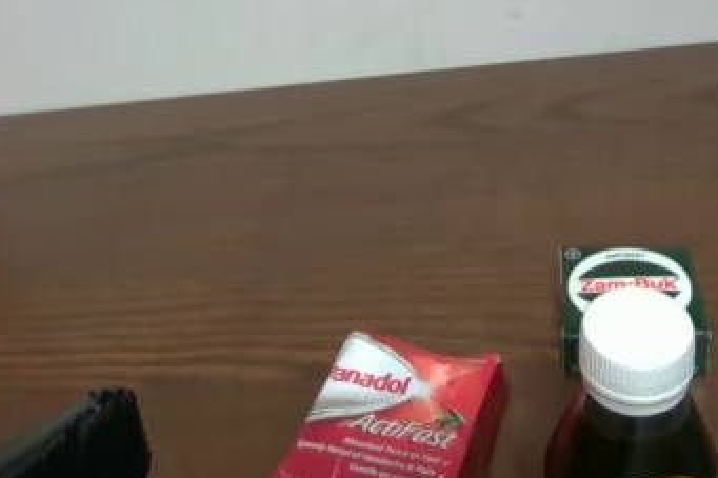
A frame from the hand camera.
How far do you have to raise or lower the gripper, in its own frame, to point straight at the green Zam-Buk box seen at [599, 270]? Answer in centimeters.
down by 11.2 centimeters
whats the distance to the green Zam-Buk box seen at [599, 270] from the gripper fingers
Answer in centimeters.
about 24.4 centimeters
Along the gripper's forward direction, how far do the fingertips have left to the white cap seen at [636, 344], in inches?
about 2.7 inches
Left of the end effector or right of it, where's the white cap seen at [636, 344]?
right
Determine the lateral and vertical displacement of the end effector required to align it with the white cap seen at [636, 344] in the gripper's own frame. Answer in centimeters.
right by 4.9 centimeters; down by 4.5 centimeters
